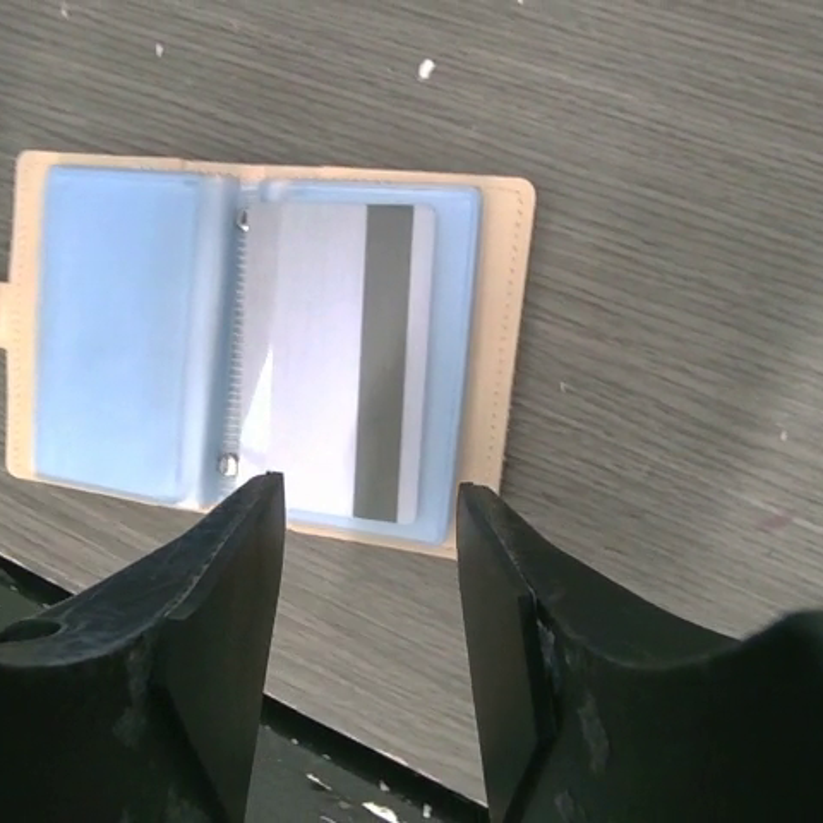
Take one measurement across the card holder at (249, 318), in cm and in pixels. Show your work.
Actual size: about 10.3 cm
Edges: (166, 505), (208, 163)
Apparent size = sqrt((208 - 166)^2 + (505 - 163)^2) = 345 px
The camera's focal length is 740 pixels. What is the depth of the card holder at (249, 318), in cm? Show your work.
Depth = focal length * actual size / apparent size = 740 * 10.3 / 345 = 22.1 cm
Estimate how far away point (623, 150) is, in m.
0.189
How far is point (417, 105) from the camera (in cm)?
20.1
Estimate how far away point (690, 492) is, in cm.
19.5
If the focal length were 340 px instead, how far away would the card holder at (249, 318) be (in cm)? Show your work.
Depth = focal length * actual size / apparent size = 340 * 10.3 / 345 = 10.2 cm
